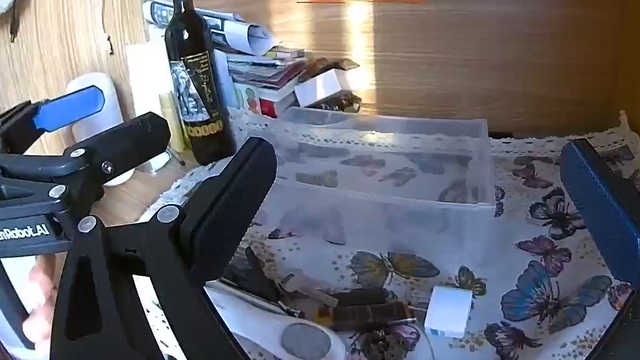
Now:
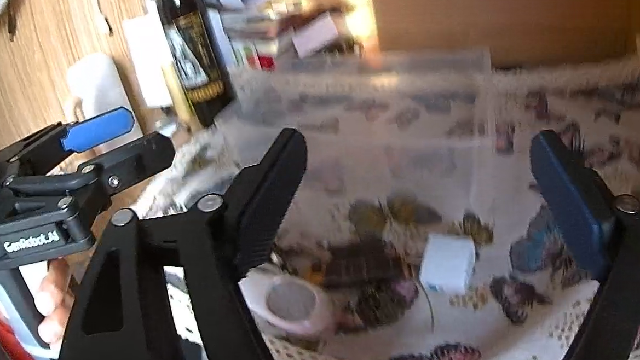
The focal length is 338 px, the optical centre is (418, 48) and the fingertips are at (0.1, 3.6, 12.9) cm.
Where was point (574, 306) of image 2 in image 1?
[561, 347]
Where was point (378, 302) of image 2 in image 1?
[387, 343]
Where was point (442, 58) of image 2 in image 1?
[437, 121]
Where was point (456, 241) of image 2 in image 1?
[456, 291]
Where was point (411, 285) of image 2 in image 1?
[413, 330]
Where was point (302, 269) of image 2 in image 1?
[309, 313]
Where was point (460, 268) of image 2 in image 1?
[461, 315]
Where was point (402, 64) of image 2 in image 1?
[399, 124]
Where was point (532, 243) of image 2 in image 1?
[521, 295]
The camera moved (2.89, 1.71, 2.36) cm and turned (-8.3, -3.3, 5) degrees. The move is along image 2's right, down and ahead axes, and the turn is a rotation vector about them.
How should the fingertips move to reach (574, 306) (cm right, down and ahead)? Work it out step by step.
Same point in image 1: (561, 347)
Lens distortion: too large to triangulate
Estimated depth ≈ 15.0 cm
Right of the camera ≈ 9.9 cm
Down from the camera ≈ 16.4 cm
Offset = (right, down, depth) − fingertips = (9.9, 16.4, 15.0) − (0.1, 3.6, 12.9) = (9.8, 12.8, 2.1) cm
Between the fingers? no
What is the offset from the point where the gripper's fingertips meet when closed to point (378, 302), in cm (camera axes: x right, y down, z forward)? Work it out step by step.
Same point in image 1: (387, 343)
Lens distortion: too large to triangulate
Estimated depth ≈ 17.8 cm
Right of the camera ≈ -2.7 cm
Down from the camera ≈ 16.9 cm
Offset = (right, down, depth) − fingertips = (-2.7, 16.9, 17.8) − (0.1, 3.6, 12.9) = (-2.8, 13.3, 4.9) cm
Between the fingers? no
